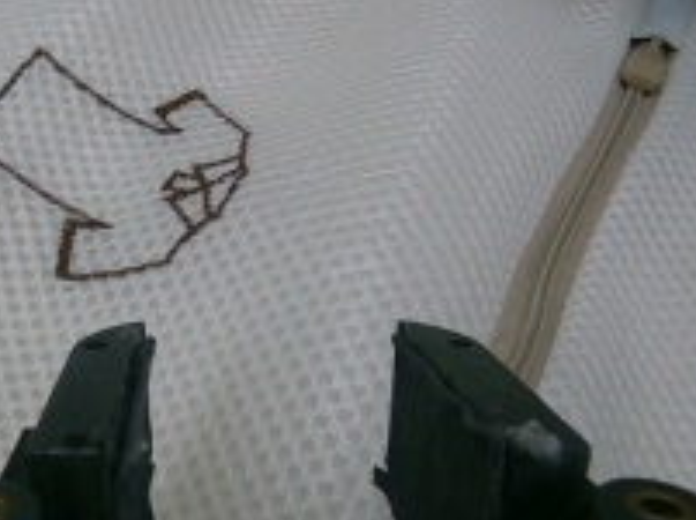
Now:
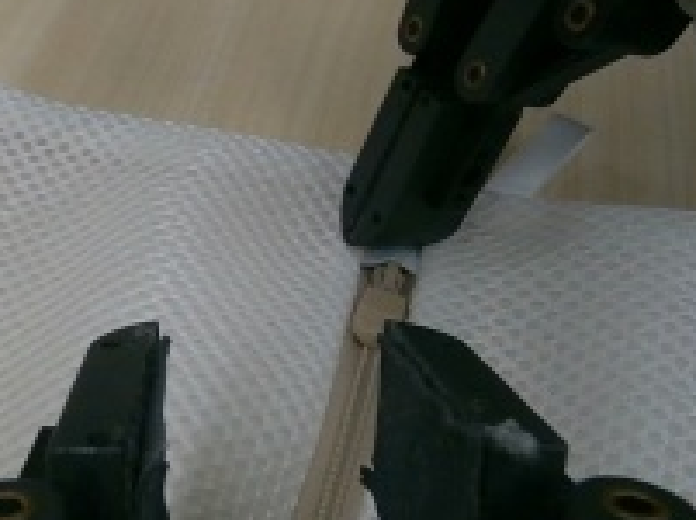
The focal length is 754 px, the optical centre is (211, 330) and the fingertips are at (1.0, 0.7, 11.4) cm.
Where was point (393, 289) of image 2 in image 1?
[656, 56]
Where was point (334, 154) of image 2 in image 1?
out of view
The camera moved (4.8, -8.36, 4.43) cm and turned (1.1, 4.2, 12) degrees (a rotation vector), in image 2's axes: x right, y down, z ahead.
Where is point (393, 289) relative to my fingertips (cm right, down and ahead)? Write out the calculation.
In image 1: (656, 56)
Lens distortion: small
Corrected for the turn = (656, 56) rotated by (-1.1, -4.2, -12) degrees = (521, 5)
Disparity in y = 5 - 289 = -284 px
Pixels from centre = 5 - 330 = -325 px
Depth = (focal length * move down - pixels from centre * move ahead) / disparity = (754 * (-8.36) - (-325) * 4.43) / (-284) = (-6303.44 - (-1439.75)) / (-284) = -4863.69 / (-284) = 17.1 cm
Right of the camera = (x - centre x) * depth / focal length = (393 - 211) * 17.1 / 754 = 4.1 cm
Down from the camera = (y - centre y) * depth / focal length = (289 - 330) * 17.1 / 754 = -0.9 cm
From the fingertips = (right, down, depth) - fingertips = (4.1, -0.9, 17.1) - (1.0, 0.7, 11.4) = (3.1, -1.6, 5.7) cm
Would closing now pinch that exact spot? no
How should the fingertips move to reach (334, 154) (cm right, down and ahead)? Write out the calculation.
In image 1: out of view, so can't triangulate
Depth by eye ≈ 19.3 cm
Right of the camera = (x - centre x) * depth / focal length = (334 - 211) * 19.3 / 754 = 3.1 cm
Down from the camera = (y - centre y) * depth / focal length = (154 - 330) * 19.3 / 754 = -4.5 cm
From the fingertips = (right, down, depth) - fingertips = (3.1, -4.5, 19.3) - (1.0, 0.7, 11.4) = (2.1, -5.2, 7.9) cm
Would closing now pinch that exact spot? no
